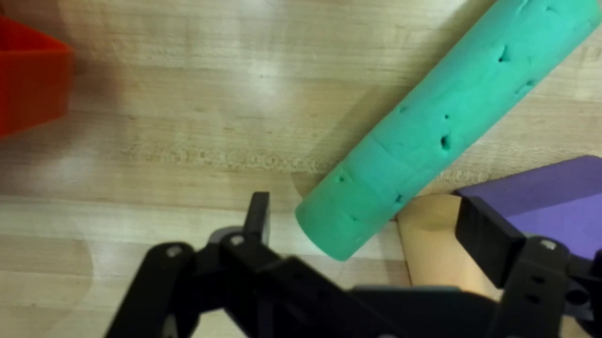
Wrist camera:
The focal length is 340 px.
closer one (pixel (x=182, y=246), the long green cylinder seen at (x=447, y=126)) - Pixel (x=182, y=246)
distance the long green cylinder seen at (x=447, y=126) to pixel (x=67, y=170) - 0.197 m
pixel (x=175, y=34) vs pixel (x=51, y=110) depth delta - 0.027 m
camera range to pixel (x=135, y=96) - 0.178 m
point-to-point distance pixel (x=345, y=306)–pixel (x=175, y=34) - 0.150 m
